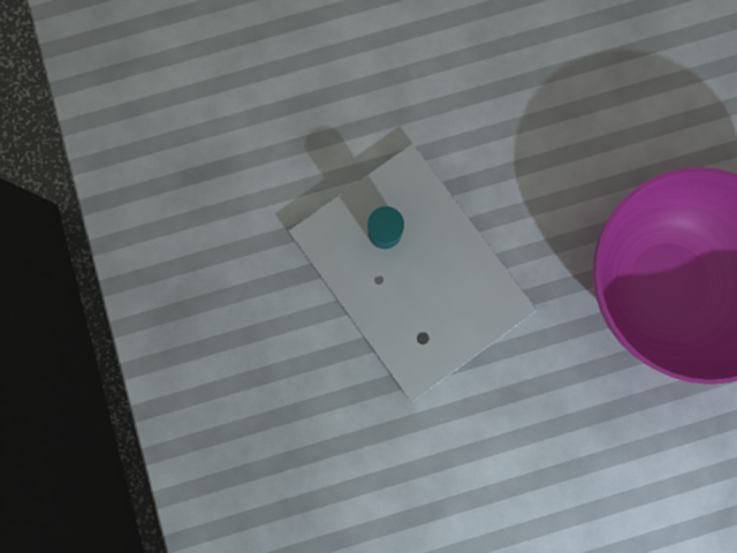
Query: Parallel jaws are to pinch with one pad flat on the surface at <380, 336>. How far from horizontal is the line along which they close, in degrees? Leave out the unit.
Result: 90
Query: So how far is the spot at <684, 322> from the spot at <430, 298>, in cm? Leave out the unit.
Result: 19.0
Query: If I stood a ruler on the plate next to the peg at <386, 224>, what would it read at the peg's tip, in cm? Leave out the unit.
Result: 3.2
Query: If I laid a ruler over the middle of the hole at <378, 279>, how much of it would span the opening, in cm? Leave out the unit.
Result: 0.7
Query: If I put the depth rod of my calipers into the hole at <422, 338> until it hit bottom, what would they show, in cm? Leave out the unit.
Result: 0.8
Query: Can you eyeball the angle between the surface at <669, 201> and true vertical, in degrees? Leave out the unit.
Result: 35
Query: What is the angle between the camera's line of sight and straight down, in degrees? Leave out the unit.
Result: 6
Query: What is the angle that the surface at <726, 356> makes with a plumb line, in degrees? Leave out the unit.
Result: 30
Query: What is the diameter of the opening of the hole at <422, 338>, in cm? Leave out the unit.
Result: 0.9
